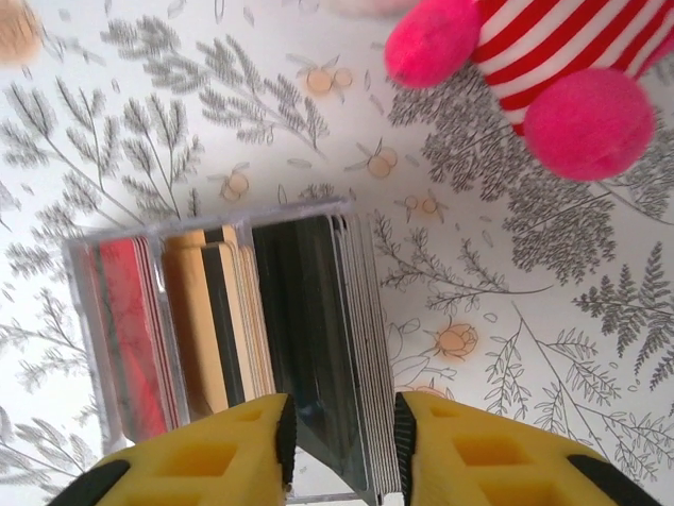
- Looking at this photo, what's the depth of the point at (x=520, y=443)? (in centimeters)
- 6.7 centimeters
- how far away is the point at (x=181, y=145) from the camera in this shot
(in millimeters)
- 189 millimeters
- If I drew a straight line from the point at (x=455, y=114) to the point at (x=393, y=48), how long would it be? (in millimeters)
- 65 millimeters
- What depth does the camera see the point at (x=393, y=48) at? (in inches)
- 5.6 inches
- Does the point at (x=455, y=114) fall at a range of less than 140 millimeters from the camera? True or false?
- false
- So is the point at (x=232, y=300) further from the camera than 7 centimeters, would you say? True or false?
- true
